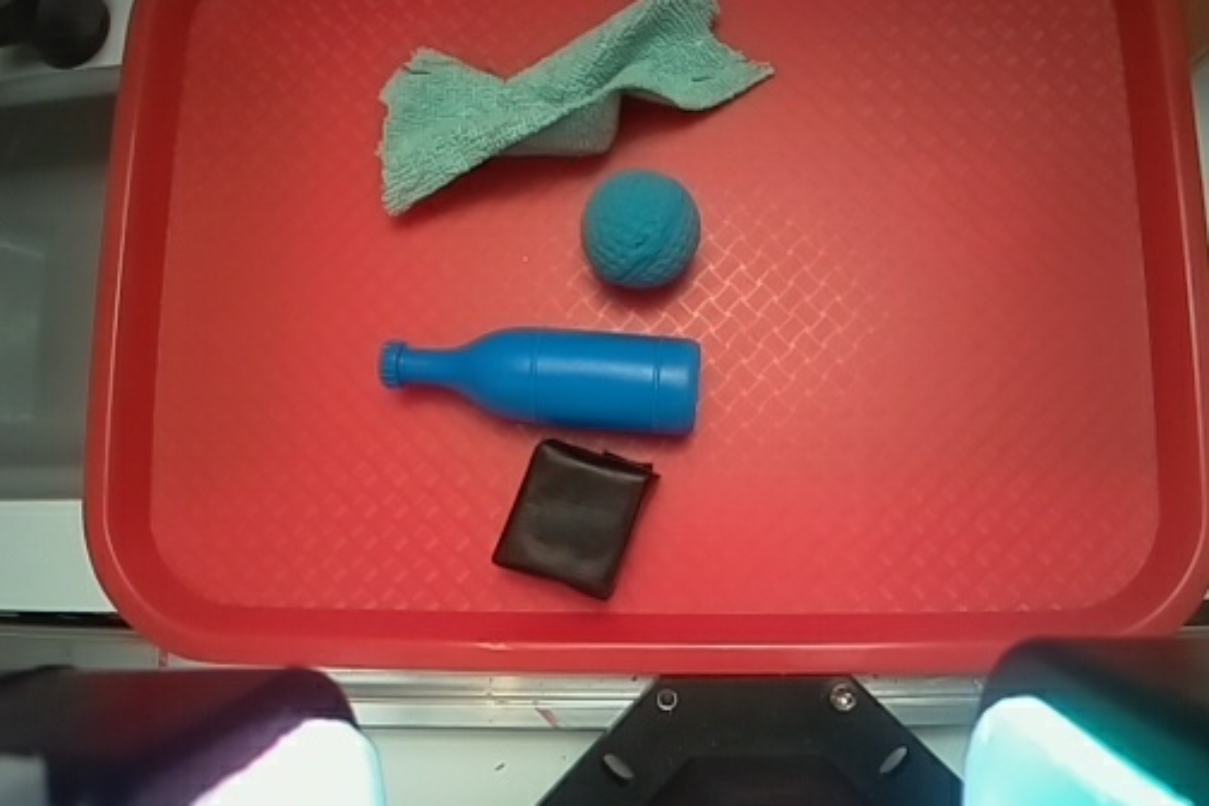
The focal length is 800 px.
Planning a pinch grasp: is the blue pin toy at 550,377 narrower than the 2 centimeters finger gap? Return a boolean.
false

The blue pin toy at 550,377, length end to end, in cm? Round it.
about 11 centimeters

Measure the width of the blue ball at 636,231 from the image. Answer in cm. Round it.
about 4 centimeters

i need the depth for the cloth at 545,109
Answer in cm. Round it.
about 28 centimeters

